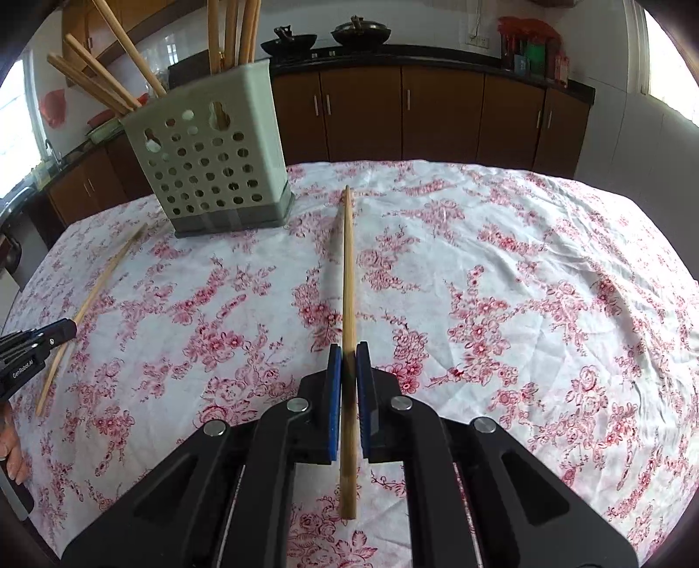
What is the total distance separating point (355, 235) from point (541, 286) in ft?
0.495

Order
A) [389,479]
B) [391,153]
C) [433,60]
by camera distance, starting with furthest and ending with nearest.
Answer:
[391,153] → [433,60] → [389,479]

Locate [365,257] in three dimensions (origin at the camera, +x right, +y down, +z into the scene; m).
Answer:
(0.012, -0.019, 0.194)

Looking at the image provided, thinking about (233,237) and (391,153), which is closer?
(233,237)

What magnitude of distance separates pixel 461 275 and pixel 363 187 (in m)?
0.144

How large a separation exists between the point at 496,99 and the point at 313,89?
891mm

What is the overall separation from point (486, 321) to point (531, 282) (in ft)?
0.193

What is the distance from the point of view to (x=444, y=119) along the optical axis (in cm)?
108.2

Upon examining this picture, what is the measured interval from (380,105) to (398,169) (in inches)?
41.23

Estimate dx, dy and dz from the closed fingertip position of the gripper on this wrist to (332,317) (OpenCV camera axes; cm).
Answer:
(-1.1, -1.6, 3.0)

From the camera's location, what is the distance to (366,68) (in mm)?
925

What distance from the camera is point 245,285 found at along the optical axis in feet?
0.601

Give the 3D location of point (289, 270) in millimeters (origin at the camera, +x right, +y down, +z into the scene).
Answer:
(-42, -10, 191)

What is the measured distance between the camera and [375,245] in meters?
0.203

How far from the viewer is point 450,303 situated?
0.160m

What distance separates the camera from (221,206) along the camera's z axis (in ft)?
0.703

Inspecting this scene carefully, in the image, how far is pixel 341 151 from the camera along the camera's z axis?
1255 mm

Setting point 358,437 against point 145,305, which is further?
point 145,305

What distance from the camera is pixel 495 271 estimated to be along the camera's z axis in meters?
0.176

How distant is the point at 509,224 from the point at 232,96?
9.96 inches

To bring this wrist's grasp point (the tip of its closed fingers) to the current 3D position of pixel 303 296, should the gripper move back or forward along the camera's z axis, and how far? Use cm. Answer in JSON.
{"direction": "forward", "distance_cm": 4.4}

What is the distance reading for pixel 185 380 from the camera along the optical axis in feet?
0.437

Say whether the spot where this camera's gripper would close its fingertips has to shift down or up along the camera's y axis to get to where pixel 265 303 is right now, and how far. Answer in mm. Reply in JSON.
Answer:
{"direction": "up", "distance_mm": 24}

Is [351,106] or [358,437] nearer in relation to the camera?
[358,437]

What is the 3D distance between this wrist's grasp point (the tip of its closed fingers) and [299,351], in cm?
3.3

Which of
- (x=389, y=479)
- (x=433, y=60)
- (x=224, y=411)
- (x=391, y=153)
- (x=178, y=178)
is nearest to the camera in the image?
(x=389, y=479)

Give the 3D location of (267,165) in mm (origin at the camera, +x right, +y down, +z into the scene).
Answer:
(-63, -92, 189)
